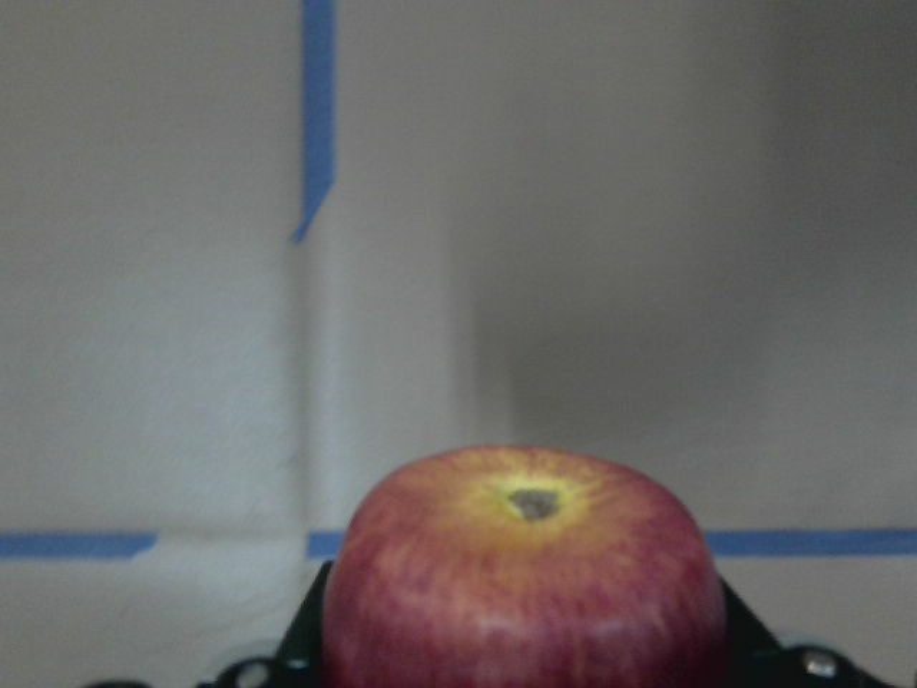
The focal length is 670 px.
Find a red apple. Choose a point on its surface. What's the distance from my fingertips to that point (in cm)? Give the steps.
Where the fingertips would meet: at (510, 584), depth ≈ 16.0 cm
Red apple: at (530, 566), depth ≈ 10.3 cm
Forward = object depth - fingertip depth = 10.3 - 16.0 = -5.7 cm
Right of the fingertips ≈ -0.1 cm
Down from the fingertips ≈ -2.3 cm
Total distance = √(forward² + right² + down²) = √((-5.7)² + (-0.1)² + (-2.3)²) = 6.1 cm
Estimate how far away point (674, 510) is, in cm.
12.7
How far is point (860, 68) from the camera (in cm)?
19.4
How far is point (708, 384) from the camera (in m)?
0.21
